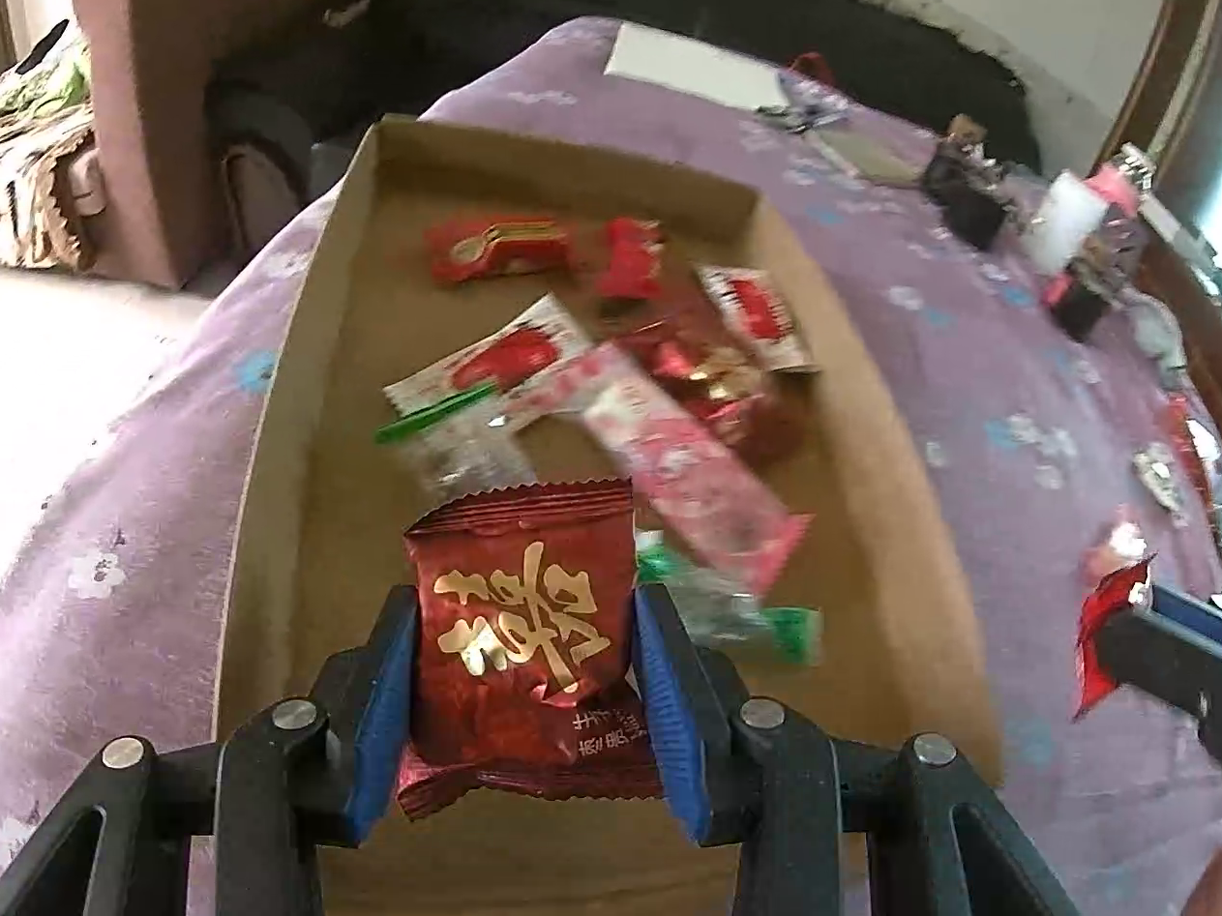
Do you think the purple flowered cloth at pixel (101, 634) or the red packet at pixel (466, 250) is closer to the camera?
purple flowered cloth
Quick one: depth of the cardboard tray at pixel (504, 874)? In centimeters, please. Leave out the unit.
11.6
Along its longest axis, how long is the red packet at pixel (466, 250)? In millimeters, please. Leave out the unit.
57
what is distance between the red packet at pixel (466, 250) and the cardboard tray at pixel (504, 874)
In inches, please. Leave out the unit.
8.4
